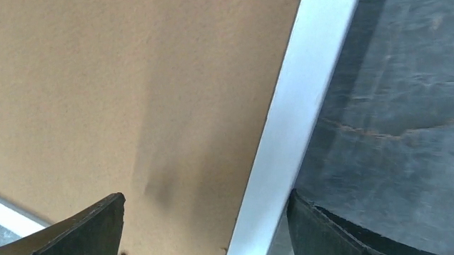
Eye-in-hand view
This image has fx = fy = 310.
Along the approach direction, how far must the gripper still advance to reach the thin brown backing board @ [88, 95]? About 66 mm, forward only.
